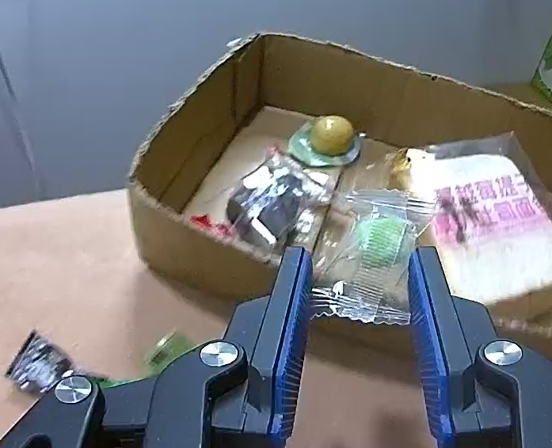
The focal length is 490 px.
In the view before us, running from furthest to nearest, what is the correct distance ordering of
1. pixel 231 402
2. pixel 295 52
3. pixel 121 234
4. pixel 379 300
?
pixel 295 52 → pixel 121 234 → pixel 379 300 → pixel 231 402

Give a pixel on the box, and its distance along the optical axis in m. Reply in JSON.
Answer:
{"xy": [212, 252], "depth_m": 0.207}

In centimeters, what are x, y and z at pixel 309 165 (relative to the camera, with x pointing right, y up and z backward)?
(2.1, 3.7, -30.6)

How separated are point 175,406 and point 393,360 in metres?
0.184

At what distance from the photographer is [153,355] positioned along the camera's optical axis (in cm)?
22.5

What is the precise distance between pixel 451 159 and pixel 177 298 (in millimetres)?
170

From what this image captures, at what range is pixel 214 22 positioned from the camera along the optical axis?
625mm

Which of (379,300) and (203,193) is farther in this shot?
(203,193)

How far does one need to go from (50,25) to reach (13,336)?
1.629 feet

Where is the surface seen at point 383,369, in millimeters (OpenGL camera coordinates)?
(51, -73, -231)

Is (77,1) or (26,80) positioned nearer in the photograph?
(77,1)

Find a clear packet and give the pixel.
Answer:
(371, 256)

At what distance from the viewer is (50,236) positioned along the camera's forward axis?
0.262 meters

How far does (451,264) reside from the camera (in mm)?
230

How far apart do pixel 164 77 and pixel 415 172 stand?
20.03 inches

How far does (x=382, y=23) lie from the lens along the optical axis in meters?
0.690

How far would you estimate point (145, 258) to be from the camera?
0.251 metres

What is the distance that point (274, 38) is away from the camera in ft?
1.014

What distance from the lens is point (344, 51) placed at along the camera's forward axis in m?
0.301
